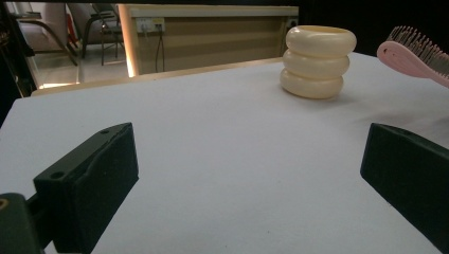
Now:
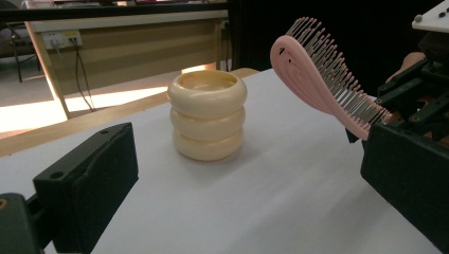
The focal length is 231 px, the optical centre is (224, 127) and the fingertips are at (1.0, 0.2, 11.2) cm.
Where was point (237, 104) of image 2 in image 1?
[346, 48]
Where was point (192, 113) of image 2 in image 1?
[306, 51]
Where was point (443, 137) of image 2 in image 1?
out of view
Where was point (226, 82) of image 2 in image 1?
[337, 30]
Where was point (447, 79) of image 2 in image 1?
out of view
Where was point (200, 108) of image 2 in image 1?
[315, 47]
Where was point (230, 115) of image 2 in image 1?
[337, 59]
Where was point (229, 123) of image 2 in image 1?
[334, 65]
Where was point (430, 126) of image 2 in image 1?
out of view
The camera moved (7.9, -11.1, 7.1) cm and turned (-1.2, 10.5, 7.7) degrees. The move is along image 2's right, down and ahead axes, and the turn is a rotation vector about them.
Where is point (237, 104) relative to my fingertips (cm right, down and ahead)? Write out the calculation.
In image 1: (346, 48)
Lens distortion: small
With the camera's turn undone = (346, 48) rotated by (1.2, -10.5, -7.7) degrees = (286, 36)
Parallax in y = 36 - 104 = -68 px
Pixels from centre = 36 - 127 = -91 px
Depth = (focal length * move down - pixels from centre * move ahead) / parallax = (231 * (-11.1) - (-91) * 7.1) / (-68) = (-2564.1 - (-646.1)) / (-68) = -1918 / (-68) = 28.2 cm
Right of the camera = (x - centre x) * depth / focal length = (237 - 224) * 28.2 / 231 = 1.6 cm
Down from the camera = (y - centre y) * depth / focal length = (104 - 127) * 28.2 / 231 = -2.8 cm
From the fingertips = (right, down, depth) - fingertips = (1.6, -2.8, 28.2) - (1.0, 0.2, 11.2) = (0.6, -3.0, 17.0) cm
If I closed now, would that point be between the fingertips? no
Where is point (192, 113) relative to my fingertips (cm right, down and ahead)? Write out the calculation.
In image 1: (306, 51)
Lens distortion: small
With the camera's turn undone = (306, 51) rotated by (1.2, -10.5, -7.7) degrees = (251, 42)
Parallax in y = 42 - 113 = -71 px
Pixels from centre = 42 - 127 = -85 px
Depth = (focal length * move down - pixels from centre * move ahead) / parallax = (231 * (-11.1) - (-85) * 7.1) / (-71) = (-2564.1 - (-603.5)) / (-71) = -1960.6 / (-71) = 27.6 cm
Right of the camera = (x - centre x) * depth / focal length = (192 - 224) * 27.6 / 231 = -3.8 cm
Down from the camera = (y - centre y) * depth / focal length = (113 - 127) * 27.6 / 231 = -1.7 cm
From the fingertips = (right, down, depth) - fingertips = (-3.8, -1.7, 27.6) - (1.0, 0.2, 11.2) = (-4.8, -1.9, 16.4) cm
If I closed now, would that point be between the fingertips? no
